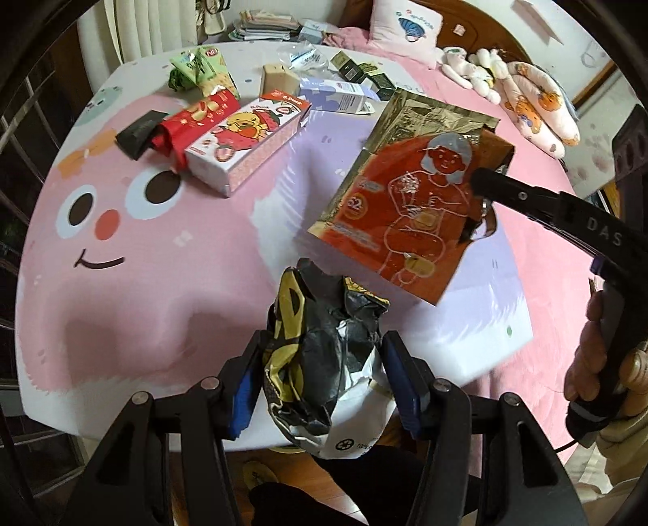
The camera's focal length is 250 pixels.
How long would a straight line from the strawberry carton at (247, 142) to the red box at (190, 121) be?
roughly 6.2 centimetres
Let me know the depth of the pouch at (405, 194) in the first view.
Roughly 16.2 centimetres from the viewpoint.
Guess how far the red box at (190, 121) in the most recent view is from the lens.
Its depth is about 17.2 centimetres.
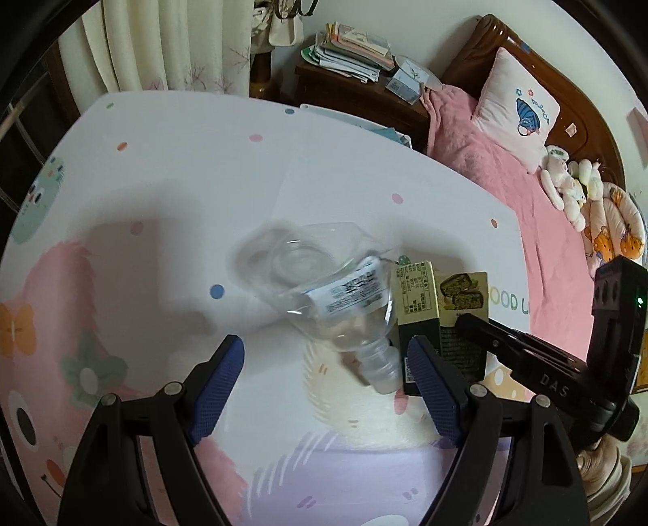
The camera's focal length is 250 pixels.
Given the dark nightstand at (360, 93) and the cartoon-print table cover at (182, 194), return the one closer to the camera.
The cartoon-print table cover, by the look of it.
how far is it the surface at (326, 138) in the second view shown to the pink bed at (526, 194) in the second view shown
Approximately 73.7 centimetres.
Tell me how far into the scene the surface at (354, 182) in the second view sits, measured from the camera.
The surface at (354, 182) in the second view sits about 21.7 centimetres away.
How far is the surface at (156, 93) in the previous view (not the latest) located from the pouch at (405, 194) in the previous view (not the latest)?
My estimate is 37.9 centimetres.
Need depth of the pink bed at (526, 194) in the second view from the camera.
56.9 centimetres from the camera.
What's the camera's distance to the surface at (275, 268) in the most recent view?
Somewhere near 17.6 centimetres.
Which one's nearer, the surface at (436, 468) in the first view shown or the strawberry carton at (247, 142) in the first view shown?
It looks like the surface at (436, 468) in the first view shown is nearer.
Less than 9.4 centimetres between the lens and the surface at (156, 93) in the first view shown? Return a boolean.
False
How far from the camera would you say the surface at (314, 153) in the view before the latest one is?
24.7 centimetres or so.
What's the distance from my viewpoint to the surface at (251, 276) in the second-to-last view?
The camera is 19.2 centimetres from the surface at (251, 276) in the second-to-last view.
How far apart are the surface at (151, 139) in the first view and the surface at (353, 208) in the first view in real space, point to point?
I'd say 23.3 centimetres.
